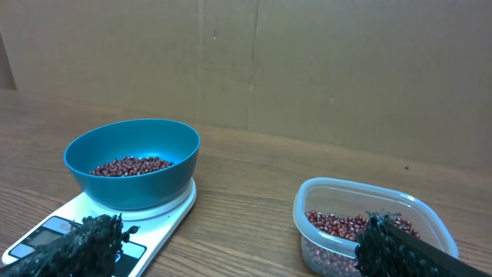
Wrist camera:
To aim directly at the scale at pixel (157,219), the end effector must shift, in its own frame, down.
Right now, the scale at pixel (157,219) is 0.26 m from the gripper tips.
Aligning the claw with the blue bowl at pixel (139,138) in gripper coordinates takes 0.17 m left and 0.10 m down.
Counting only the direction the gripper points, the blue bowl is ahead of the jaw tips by 0.30 m.
